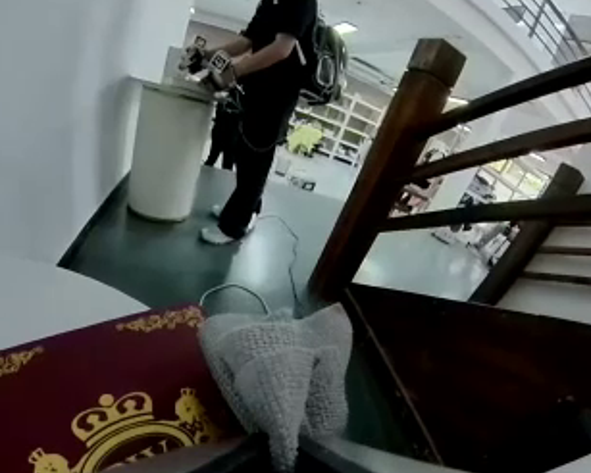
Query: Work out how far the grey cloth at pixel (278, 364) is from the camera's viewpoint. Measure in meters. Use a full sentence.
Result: The image puts the grey cloth at pixel (278, 364) at a depth of 0.10 m.
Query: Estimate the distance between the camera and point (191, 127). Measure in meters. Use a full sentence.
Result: The estimated depth of point (191, 127) from the camera is 1.46 m.
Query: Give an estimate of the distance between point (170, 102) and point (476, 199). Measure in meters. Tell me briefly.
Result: The 3D distance between point (170, 102) and point (476, 199) comes to 4.14 m.
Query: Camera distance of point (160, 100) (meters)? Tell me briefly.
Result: The camera sees point (160, 100) at a depth of 1.34 m.
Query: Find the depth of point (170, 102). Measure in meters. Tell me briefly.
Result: Judging by eye, point (170, 102) is 1.35 m from the camera.
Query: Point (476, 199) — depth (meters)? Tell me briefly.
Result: Judging by eye, point (476, 199) is 3.96 m from the camera.
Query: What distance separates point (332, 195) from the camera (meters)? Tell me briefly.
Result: The image puts point (332, 195) at a depth of 3.92 m.
